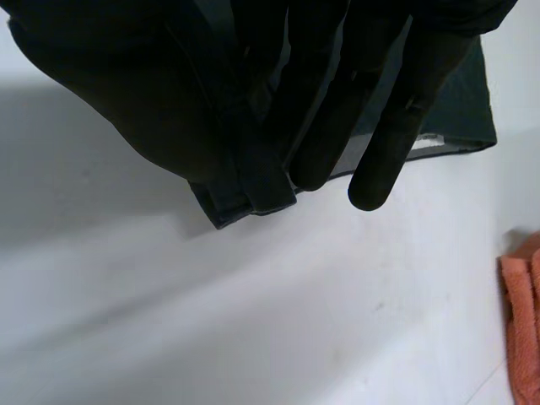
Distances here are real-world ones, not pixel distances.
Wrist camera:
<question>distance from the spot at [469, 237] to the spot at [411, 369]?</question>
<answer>Roughly 15.3 centimeters.</answer>
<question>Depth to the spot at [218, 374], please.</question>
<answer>Roughly 18.9 centimeters.</answer>
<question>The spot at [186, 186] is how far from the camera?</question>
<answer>Roughly 19.1 centimeters.</answer>
